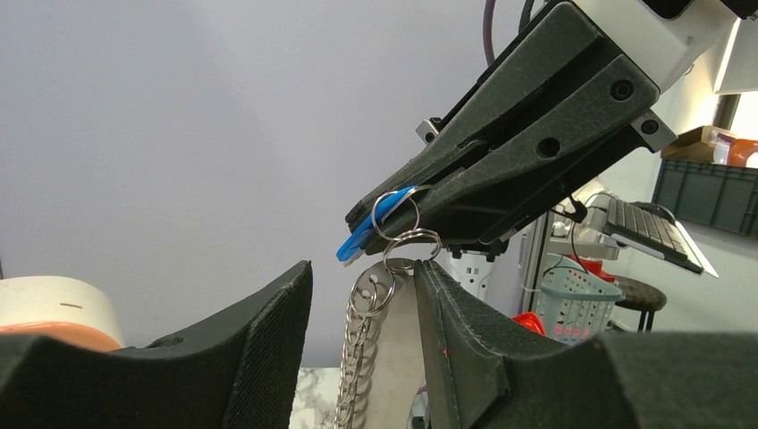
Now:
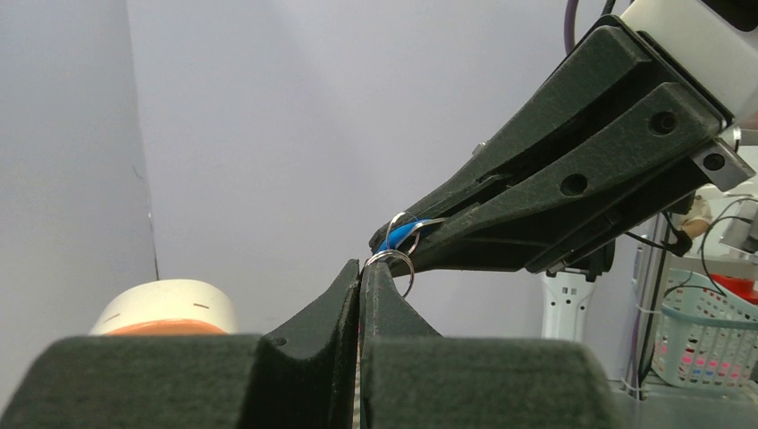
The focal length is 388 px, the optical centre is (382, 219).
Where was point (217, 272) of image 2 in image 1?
[89, 267]
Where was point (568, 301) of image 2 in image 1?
[471, 280]
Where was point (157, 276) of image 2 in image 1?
[2, 274]
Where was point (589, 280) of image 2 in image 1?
[489, 260]
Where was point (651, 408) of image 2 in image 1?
hidden
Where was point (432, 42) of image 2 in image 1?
[342, 26]
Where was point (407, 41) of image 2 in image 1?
[316, 22]
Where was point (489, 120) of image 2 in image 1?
[397, 110]
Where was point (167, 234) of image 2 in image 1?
[16, 223]
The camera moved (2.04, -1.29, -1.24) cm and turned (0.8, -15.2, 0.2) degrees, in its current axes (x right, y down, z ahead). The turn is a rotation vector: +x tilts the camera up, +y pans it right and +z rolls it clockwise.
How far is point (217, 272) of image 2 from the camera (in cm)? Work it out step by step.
Same point in image 1: (89, 267)
Lens distortion: small
Corrected for the turn = (89, 267) rotated by (-0.8, 15.2, -0.2) degrees = (226, 266)
Disparity in x = 226 - 217 = 9 px, too small to triangulate
Estimated depth: about 86.6 cm
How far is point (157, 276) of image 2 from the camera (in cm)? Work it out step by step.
Same point in image 1: (2, 274)
Lens distortion: small
Corrected for the turn = (2, 274) rotated by (-0.8, 15.2, -0.2) degrees = (165, 270)
Disparity in x = 165 - 157 = 8 px, too small to triangulate
Estimated depth: about 88.7 cm
